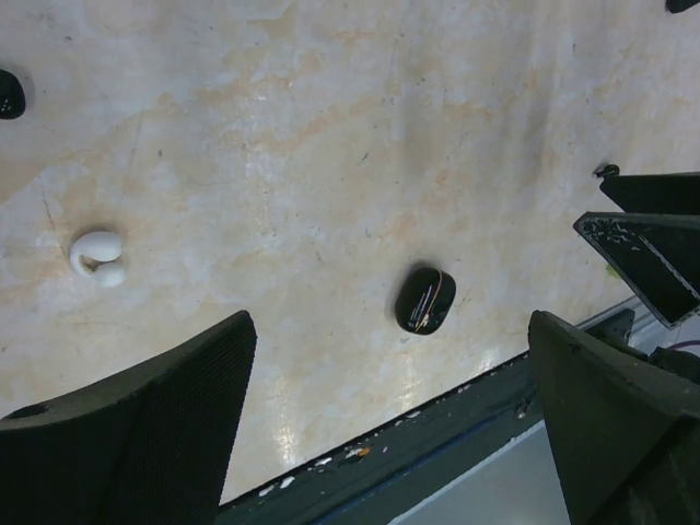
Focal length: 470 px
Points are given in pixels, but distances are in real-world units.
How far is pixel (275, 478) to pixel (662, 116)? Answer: It's about 53.8 centimetres.
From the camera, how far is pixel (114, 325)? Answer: Looks like 25.6 centimetres.
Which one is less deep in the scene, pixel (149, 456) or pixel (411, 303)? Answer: Pixel (149, 456) is nearer the lens.
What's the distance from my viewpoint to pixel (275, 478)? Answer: Around 35.8 centimetres.
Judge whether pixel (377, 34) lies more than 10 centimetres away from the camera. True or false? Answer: True
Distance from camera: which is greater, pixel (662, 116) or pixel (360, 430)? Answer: Pixel (662, 116).
